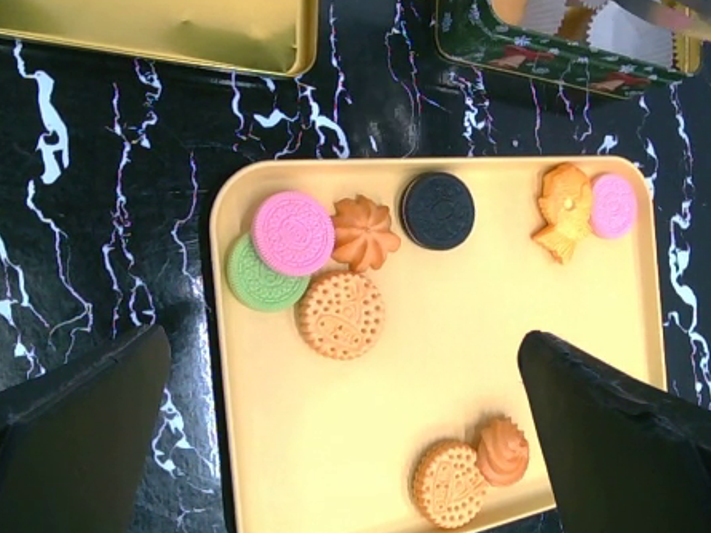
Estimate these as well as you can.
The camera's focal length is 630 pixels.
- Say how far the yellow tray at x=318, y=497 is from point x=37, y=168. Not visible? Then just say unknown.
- ~21.9 cm
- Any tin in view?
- yes
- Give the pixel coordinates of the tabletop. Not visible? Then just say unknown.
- x=31, y=241
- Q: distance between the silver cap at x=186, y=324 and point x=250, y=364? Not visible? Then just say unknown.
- unknown
